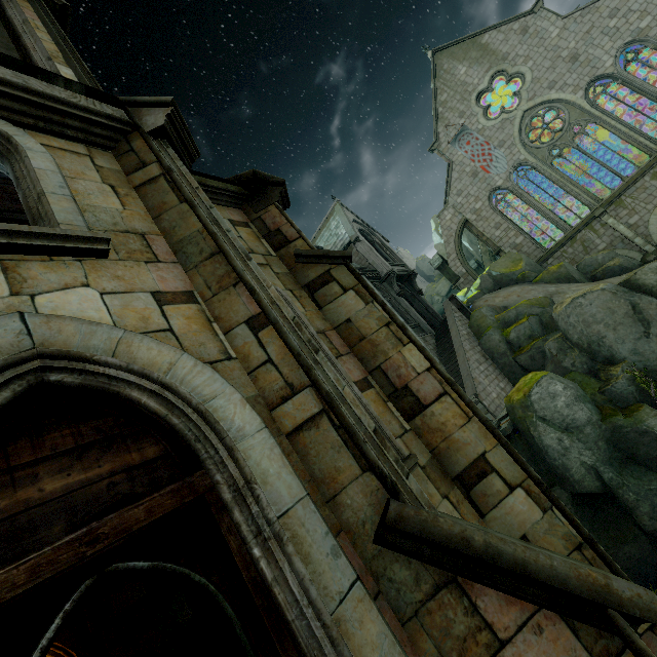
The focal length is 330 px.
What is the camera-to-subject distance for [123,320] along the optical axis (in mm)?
2758

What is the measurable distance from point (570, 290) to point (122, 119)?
23.0m

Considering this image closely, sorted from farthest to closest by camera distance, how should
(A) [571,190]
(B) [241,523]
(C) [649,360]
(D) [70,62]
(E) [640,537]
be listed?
(A) [571,190] → (C) [649,360] → (E) [640,537] → (D) [70,62] → (B) [241,523]

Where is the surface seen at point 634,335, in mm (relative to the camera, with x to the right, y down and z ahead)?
(11463, 250, 12289)

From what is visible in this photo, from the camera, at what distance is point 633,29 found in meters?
21.9

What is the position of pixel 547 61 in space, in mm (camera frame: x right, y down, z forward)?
(16607, -20263, 24891)

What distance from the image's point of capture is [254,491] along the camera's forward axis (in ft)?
7.48

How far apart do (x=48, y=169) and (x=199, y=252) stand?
1.71 meters

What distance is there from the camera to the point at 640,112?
22.3 metres

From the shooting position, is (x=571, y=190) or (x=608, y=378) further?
(x=571, y=190)

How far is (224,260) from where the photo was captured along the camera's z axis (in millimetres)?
3619

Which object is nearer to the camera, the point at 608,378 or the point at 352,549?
the point at 352,549

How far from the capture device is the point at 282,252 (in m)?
5.93

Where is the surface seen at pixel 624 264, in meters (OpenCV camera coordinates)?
(18.12, -3.92, 20.09)

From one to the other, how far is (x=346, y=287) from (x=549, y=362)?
547 inches

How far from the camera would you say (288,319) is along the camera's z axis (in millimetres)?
3418

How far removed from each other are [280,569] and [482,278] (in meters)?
26.6

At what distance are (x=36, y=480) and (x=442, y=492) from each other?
399 centimetres

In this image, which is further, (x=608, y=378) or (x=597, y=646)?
(x=608, y=378)

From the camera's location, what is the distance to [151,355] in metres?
2.62

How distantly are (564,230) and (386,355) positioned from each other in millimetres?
27937

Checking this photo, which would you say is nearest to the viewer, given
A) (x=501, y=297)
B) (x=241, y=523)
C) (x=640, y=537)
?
(x=241, y=523)

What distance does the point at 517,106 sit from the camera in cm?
2647
